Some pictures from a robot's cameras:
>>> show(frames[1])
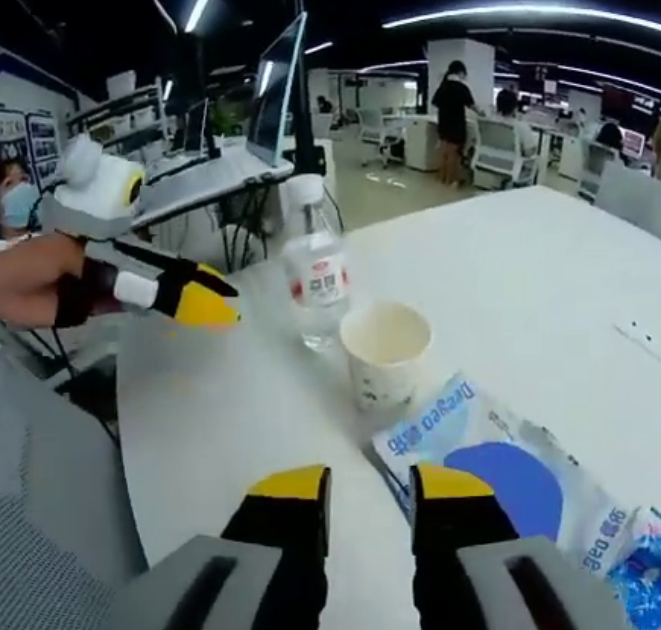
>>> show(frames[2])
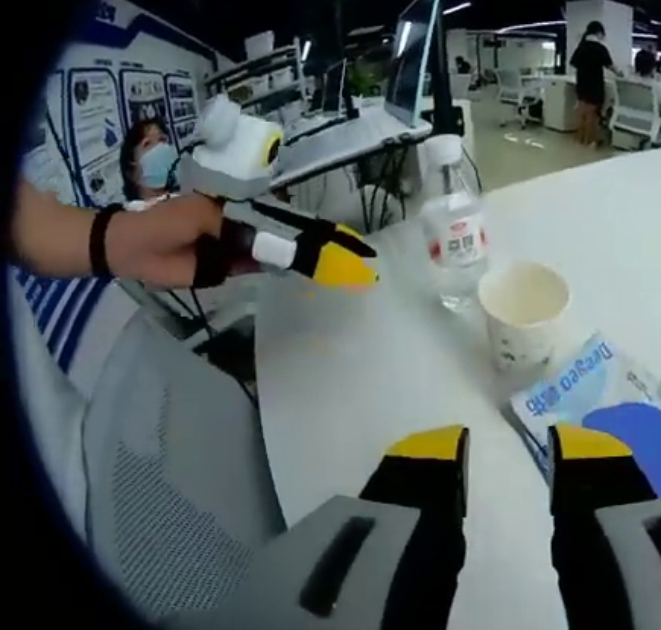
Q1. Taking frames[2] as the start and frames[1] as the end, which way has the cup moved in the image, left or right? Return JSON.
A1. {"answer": "left"}

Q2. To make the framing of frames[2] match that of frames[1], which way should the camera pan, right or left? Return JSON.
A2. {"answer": "right"}

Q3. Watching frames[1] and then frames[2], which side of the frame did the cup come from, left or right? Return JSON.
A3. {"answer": "left"}

